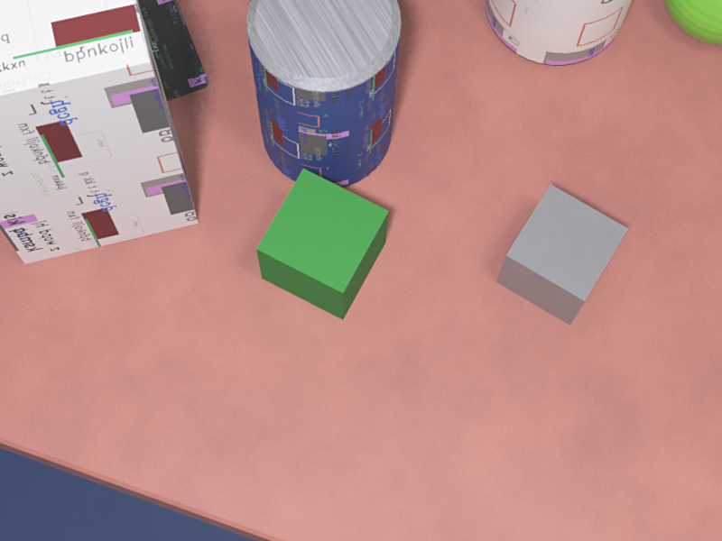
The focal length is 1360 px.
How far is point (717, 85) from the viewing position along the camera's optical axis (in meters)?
0.70

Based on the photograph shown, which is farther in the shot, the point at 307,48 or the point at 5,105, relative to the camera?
the point at 307,48

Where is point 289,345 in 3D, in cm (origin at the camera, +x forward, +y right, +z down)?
(65.8, -3.5, 3.7)

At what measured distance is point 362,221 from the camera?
0.63 metres

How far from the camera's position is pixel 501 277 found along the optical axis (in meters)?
0.66

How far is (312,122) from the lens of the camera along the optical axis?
60.1 centimetres

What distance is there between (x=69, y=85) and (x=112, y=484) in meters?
0.22

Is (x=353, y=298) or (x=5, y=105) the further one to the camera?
(x=353, y=298)

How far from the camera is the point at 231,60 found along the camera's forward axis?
70.4 centimetres

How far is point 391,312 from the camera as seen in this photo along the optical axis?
0.66m

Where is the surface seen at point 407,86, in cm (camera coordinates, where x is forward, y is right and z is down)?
(70.1, 2.4, -9.5)

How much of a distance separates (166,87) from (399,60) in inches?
4.77

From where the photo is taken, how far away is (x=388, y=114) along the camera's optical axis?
63.7 cm

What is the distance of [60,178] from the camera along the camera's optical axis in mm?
584

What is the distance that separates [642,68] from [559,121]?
5.4 cm

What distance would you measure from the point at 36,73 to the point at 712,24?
0.34 m

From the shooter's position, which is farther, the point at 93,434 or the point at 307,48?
the point at 93,434
